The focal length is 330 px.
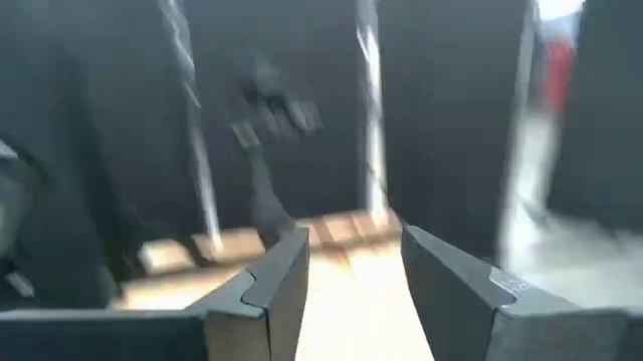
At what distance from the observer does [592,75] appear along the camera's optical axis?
2.245 meters

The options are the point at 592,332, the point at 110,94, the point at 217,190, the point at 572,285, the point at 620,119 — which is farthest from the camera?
the point at 620,119

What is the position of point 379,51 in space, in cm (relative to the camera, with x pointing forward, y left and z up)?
(154.9, -26.7, 62.4)

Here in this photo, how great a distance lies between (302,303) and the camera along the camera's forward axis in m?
0.092

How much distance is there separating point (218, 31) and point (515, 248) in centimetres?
235.8

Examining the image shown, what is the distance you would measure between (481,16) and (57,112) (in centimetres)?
181.0

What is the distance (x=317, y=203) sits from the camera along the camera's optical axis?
1577mm

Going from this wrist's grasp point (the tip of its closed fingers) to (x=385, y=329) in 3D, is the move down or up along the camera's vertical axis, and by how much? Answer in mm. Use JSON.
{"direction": "down", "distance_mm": 256}

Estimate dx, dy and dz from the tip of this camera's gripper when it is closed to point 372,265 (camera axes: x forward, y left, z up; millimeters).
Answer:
(694, -110, -187)

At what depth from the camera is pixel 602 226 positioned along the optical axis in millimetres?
2475

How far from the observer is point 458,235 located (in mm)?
2013

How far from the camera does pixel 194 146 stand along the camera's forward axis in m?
1.437

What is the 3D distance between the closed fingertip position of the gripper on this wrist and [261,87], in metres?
0.506

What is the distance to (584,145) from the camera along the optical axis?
7.918 feet

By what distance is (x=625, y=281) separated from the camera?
194.0cm

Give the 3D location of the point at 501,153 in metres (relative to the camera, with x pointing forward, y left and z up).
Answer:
(1.851, -1.021, 0.162)

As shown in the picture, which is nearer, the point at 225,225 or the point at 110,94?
the point at 110,94

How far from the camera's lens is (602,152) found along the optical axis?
7.655 feet

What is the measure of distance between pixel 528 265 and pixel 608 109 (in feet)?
4.006

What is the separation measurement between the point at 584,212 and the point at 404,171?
5.949 ft

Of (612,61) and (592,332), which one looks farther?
(612,61)

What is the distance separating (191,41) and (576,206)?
295.9 centimetres

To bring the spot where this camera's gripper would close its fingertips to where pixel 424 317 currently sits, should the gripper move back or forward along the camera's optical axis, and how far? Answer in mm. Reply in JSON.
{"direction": "back", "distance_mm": 21}

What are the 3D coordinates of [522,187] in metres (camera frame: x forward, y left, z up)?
(3.167, -1.956, -0.047)

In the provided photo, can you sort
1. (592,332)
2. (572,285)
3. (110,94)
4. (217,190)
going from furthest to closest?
(572,285), (217,190), (110,94), (592,332)

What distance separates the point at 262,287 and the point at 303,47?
4.674 feet

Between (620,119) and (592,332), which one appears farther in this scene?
(620,119)
